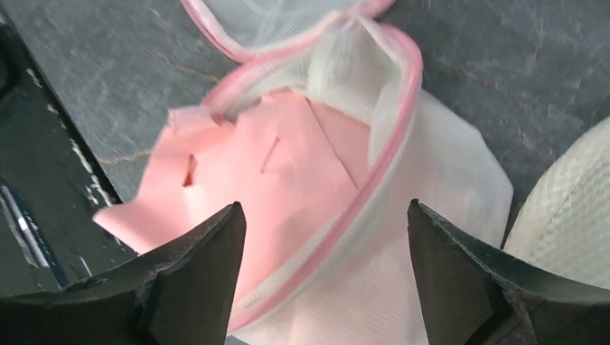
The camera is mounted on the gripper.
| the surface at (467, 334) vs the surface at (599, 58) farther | The surface at (599, 58). |
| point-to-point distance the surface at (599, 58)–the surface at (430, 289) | 7.2 in. |
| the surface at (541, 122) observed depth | 8.2 in. |
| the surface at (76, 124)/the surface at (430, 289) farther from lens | The surface at (76, 124). |
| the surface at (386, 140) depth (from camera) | 6.4 in. |
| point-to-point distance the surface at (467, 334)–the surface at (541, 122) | 6.7 in. |
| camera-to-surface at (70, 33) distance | 11.8 in. |
